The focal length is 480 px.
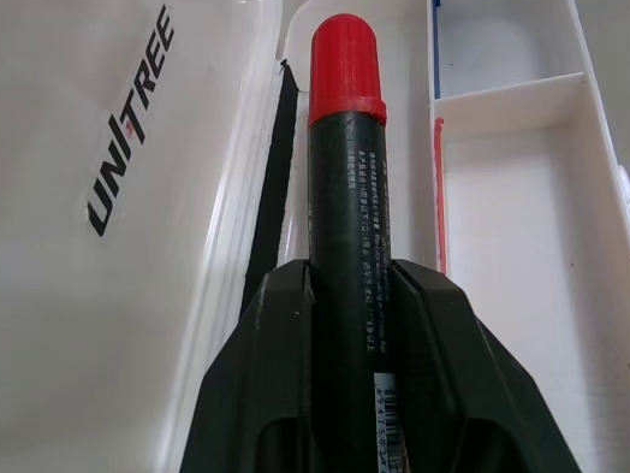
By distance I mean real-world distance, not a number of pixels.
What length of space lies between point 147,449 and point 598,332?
3.99 inches

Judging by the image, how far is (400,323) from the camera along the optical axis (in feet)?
0.27

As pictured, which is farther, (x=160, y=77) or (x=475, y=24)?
(x=475, y=24)

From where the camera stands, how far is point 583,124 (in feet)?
0.41

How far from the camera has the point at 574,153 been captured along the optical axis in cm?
12.7

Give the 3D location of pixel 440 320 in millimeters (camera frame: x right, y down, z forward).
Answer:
(19, 13, 71)

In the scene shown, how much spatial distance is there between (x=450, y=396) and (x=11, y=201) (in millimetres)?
72

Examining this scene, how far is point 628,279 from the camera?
4.09 inches

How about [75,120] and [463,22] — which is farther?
[463,22]

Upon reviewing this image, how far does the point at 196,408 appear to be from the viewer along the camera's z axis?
0.203 feet

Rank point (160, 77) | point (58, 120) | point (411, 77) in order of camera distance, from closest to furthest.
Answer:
point (58, 120) → point (160, 77) → point (411, 77)

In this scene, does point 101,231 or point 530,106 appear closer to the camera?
point 101,231

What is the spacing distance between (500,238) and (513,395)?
2.57 inches

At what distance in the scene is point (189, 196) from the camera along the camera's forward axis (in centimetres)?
12.2

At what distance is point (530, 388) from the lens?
64 millimetres

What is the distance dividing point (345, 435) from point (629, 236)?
0.08m

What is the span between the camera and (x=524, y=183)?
0.13 m

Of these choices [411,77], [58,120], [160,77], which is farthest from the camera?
[411,77]

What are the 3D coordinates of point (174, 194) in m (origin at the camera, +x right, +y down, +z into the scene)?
(-0.034, -0.010, 0.116)

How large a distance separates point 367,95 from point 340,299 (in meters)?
0.05

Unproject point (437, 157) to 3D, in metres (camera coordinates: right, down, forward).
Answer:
(0.034, -0.022, 0.131)

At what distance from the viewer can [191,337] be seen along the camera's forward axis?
0.386 ft

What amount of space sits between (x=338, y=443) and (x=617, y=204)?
0.280 feet
